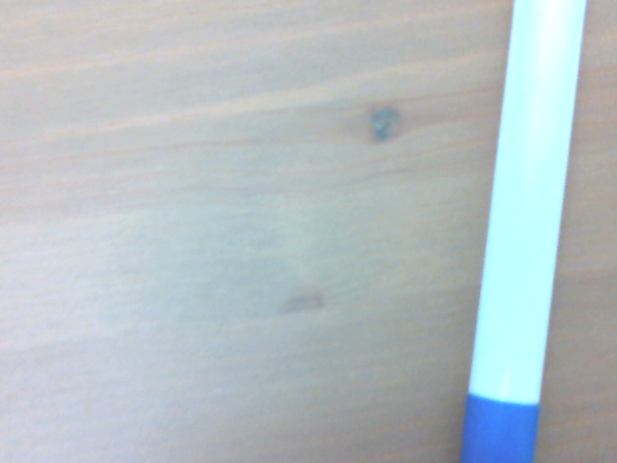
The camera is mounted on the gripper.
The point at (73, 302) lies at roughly 18 centimetres from the camera.
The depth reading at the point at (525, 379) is 17 centimetres.
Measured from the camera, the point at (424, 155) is 19 centimetres away.
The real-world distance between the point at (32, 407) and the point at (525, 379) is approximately 11 centimetres.
